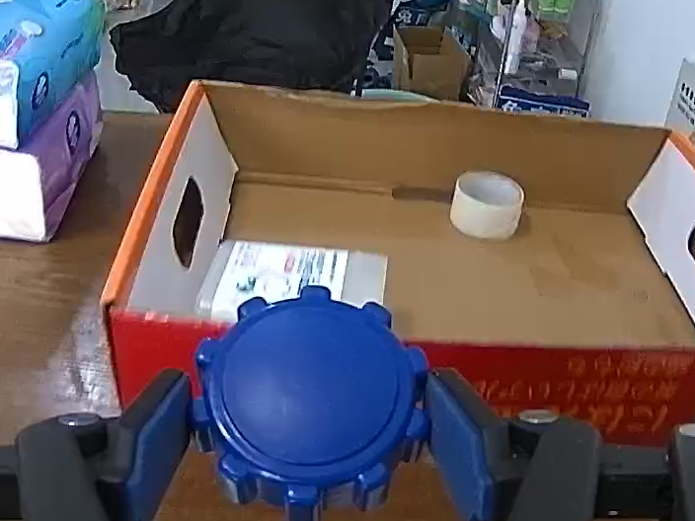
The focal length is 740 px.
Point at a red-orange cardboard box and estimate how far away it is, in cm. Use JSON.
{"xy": [513, 387], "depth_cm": 28.3}
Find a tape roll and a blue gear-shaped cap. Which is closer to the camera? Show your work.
Tape roll: at (486, 204), depth ≈ 47.6 cm
Blue gear-shaped cap: at (306, 397), depth ≈ 13.5 cm
Compare the depths: 13.5 < 47.6
Answer: blue gear-shaped cap
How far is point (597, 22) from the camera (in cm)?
191.4
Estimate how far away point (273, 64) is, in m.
1.61
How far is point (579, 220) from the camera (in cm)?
48.5
